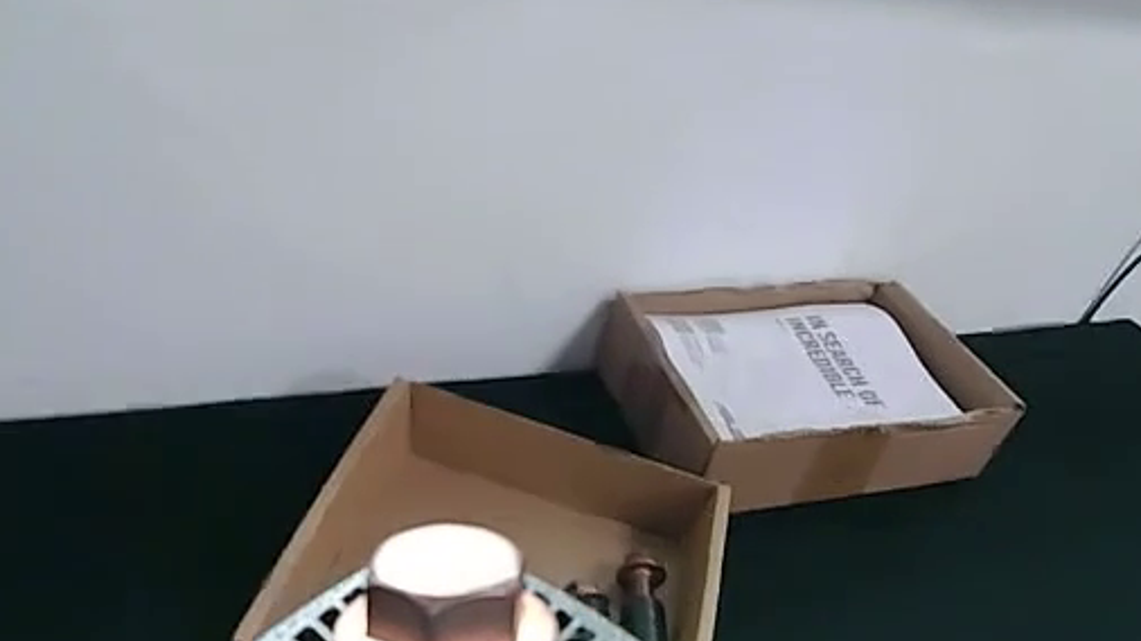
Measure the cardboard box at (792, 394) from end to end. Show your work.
Real size ≈ 21.1 cm
Edge pixels: (621, 406), (1002, 381)
Apparent size = √((1002 - 621)² + (406 - 381)²) = 382 px
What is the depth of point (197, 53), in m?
0.363
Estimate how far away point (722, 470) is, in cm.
46.6
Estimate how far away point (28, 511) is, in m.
0.400
